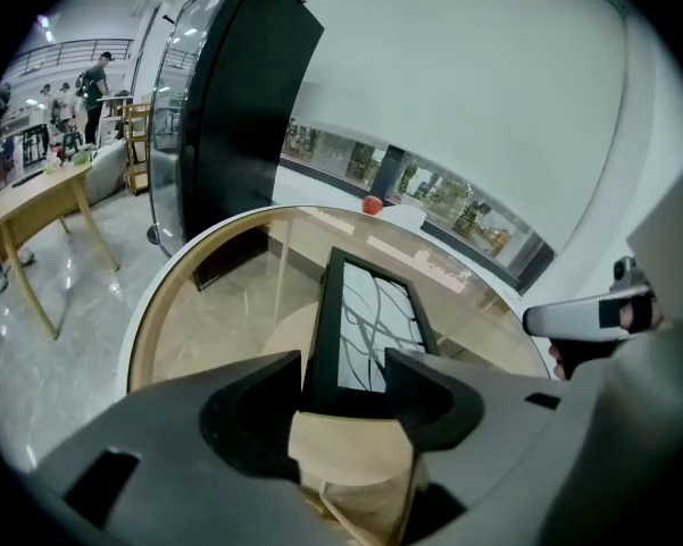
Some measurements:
Input: Relative to the camera, is the point at 240,221 nearer than the point at 448,266? True or false?
Output: true
Input: Estimate depth: the point at 373,150.
Output: The depth is 0.811 metres.
Input: Looking from the camera, how much further away is the point at 361,176 than the point at 250,199?
Output: About 0.320 metres.
Input: Is the point at 236,169 at a shallower depth than the point at 429,186? True or false?
Output: true
Input: What's the spatial distance between the point at 361,176 and the point at 250,199?
Output: roughly 0.637 metres
